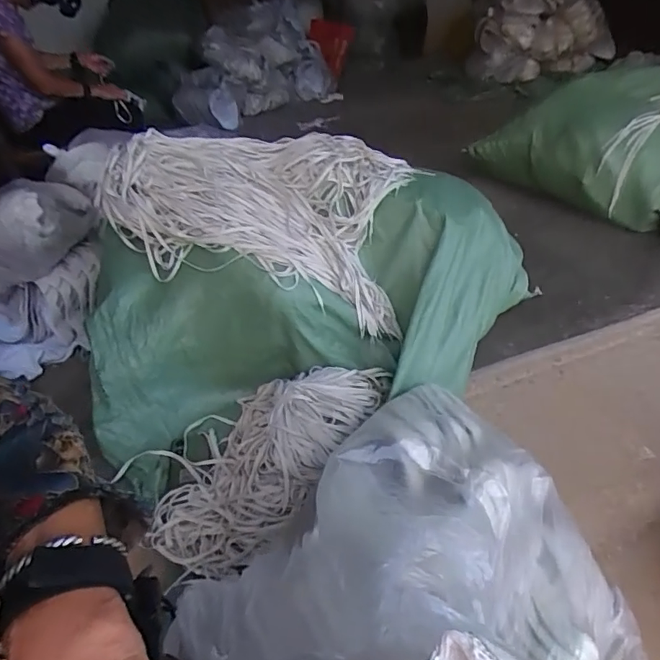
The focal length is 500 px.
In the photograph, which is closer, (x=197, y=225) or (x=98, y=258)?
(x=197, y=225)

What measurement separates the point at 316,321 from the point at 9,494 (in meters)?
0.710

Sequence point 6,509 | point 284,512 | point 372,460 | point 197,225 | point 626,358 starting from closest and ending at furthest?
1. point 6,509
2. point 372,460
3. point 284,512
4. point 197,225
5. point 626,358

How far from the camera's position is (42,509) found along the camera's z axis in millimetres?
276

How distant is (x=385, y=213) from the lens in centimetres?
103.3

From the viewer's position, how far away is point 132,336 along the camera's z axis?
1040 millimetres

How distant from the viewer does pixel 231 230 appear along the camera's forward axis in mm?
992

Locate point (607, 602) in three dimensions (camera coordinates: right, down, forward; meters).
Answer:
(0.360, 0.355, 0.645)

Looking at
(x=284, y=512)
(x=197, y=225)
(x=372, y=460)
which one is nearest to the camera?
(x=372, y=460)

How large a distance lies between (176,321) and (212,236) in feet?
0.623

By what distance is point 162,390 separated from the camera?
102.1 cm

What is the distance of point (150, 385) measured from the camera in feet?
3.337

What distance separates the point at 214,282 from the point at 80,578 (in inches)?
31.06

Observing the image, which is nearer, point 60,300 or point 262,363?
point 262,363

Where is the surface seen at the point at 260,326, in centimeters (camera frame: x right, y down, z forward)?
(-13.6, -0.8, 98.1)

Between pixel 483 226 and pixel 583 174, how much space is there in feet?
2.790

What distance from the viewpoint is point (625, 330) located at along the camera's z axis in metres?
1.178

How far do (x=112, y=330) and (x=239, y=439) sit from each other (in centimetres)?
36.3

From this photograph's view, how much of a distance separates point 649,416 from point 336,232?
0.717m

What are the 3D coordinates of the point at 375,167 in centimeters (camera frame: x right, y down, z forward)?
(9.8, -34.7, 107.3)

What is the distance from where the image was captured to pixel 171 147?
112.3cm

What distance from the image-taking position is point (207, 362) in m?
1.035

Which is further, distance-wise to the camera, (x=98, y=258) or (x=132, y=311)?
(x=98, y=258)
